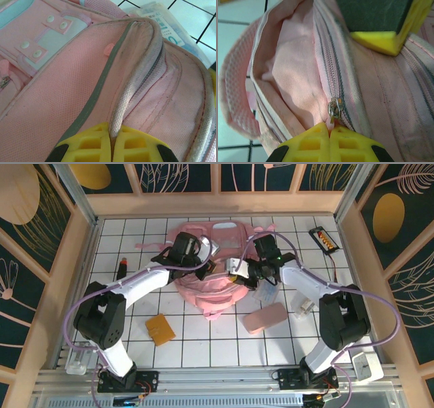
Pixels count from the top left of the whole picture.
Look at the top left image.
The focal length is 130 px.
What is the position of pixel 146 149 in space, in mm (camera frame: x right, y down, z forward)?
(18, 31, 60)

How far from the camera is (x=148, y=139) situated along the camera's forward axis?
0.07 m

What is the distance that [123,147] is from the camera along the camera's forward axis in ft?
0.20

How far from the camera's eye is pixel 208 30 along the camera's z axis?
0.31 m

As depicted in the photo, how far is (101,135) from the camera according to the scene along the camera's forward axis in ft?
0.24

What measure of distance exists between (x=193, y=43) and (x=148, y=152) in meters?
0.31

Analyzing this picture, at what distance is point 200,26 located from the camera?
1.022ft

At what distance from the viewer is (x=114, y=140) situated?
7.0cm

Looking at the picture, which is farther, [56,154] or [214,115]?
[214,115]

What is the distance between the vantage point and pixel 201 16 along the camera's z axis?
0.33 meters

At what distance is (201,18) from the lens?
1.055ft

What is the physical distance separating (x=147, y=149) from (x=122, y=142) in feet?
0.04

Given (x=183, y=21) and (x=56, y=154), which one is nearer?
(x=56, y=154)

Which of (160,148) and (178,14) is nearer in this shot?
(160,148)

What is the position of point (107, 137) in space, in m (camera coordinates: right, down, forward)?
(0.000, 0.029, 0.070)

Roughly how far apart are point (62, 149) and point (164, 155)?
0.147ft

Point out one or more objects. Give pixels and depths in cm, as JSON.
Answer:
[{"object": "tissue packet", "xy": [169, 27], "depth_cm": 30.6}]

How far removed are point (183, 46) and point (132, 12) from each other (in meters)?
0.14
